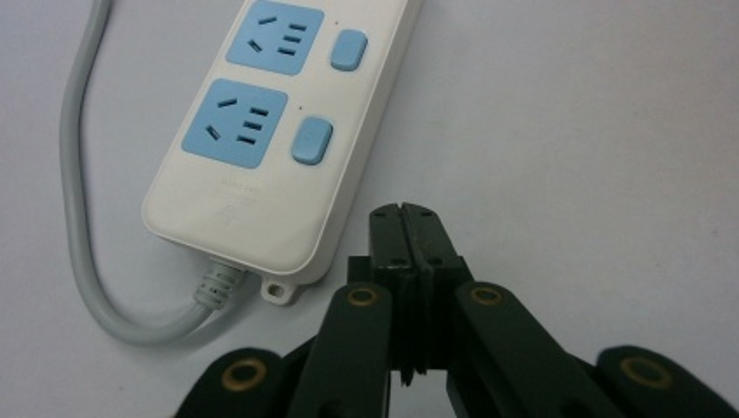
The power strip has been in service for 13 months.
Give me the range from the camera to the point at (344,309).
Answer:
70 mm
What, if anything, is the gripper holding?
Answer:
Nothing; it is empty.
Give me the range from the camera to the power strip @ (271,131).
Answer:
143 mm
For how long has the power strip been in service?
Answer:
The power strip has been in service for 13 months.
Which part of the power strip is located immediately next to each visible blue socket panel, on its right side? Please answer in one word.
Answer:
Switch
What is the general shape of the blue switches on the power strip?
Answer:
The blue switches are rectangular with rounded corners.
